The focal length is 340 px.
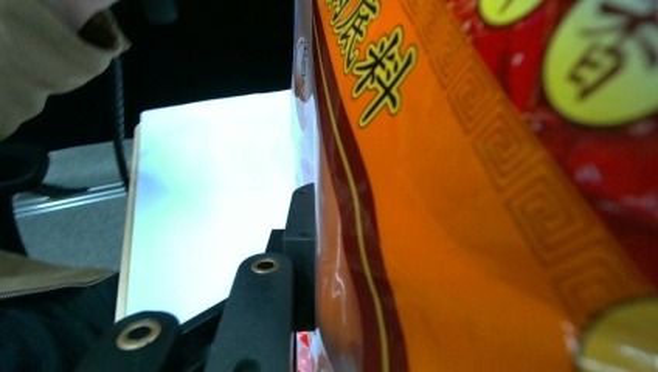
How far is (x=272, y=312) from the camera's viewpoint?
0.218ft

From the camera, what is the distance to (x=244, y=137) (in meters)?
0.484

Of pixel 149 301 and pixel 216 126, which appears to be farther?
pixel 216 126

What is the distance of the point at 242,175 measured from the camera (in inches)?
16.69

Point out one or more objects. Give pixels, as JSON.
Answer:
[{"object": "bag", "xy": [480, 192]}]

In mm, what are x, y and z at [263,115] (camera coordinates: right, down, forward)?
(-102, -110, 526)

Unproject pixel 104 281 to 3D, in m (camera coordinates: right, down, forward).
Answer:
(-0.290, 0.124, 0.434)

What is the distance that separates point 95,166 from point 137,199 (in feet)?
4.364

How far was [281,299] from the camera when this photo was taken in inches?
2.76

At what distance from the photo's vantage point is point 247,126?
50.4 centimetres

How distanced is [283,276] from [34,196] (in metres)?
1.682

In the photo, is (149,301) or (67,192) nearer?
(149,301)

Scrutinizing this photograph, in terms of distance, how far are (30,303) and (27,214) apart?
1227 mm

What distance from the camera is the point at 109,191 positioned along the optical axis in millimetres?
1354

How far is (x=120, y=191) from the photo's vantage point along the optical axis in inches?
53.40

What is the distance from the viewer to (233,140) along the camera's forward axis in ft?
1.567

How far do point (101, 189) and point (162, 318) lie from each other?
1.564 meters

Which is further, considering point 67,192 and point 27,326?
point 67,192
